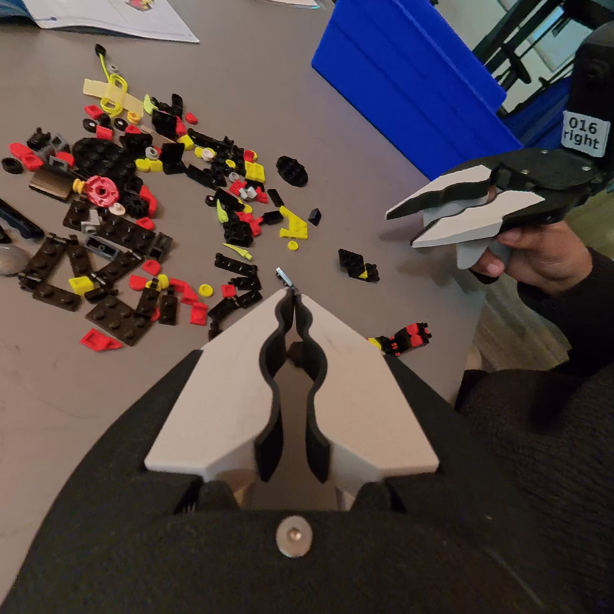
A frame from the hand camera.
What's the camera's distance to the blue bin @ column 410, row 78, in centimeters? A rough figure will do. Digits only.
39
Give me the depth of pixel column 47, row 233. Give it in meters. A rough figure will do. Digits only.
0.15
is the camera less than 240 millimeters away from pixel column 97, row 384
yes
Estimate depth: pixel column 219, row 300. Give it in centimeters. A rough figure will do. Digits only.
19
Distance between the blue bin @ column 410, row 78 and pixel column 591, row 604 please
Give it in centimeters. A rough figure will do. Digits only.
48
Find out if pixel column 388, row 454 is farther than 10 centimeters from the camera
no
